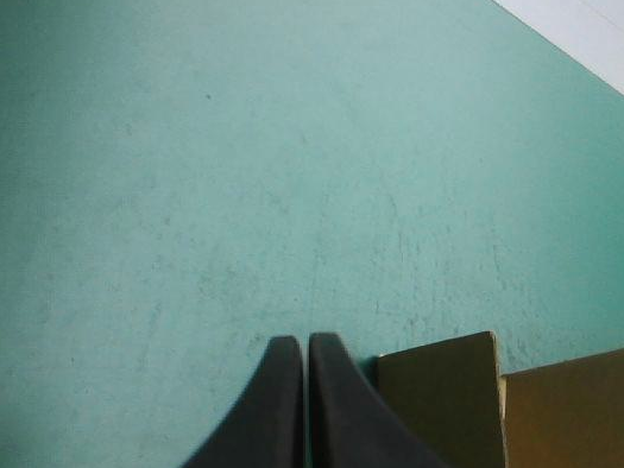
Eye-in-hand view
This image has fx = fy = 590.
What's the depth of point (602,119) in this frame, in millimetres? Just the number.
610
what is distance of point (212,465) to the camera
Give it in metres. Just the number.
0.074
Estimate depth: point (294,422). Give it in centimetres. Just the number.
8.8
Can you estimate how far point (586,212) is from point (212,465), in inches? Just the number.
21.1
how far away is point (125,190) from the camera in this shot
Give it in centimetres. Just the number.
30.9
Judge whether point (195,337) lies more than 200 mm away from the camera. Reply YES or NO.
YES
